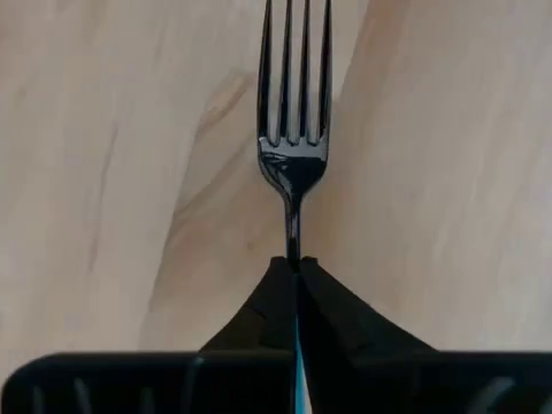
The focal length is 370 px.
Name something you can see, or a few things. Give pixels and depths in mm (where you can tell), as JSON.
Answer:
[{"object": "fork", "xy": [296, 167], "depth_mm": 112}, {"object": "blue handle", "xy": [298, 344]}]

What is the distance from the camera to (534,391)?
0.121 ft

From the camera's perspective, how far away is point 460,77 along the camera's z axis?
0.133 metres

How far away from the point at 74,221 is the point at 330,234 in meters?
0.093

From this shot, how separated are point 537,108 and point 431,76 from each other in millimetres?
39

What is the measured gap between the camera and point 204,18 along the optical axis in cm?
12.9

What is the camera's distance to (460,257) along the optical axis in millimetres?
137

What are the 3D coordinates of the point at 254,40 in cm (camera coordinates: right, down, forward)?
(-0.8, -5.8, 13.0)

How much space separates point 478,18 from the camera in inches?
5.17

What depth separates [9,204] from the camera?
13.2 centimetres

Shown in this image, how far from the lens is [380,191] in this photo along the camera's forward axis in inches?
5.30

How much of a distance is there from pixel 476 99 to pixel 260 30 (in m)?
0.080

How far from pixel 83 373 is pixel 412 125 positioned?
0.418 feet

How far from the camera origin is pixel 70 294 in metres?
0.135

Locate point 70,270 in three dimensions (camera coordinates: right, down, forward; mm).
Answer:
(-76, 24, 134)
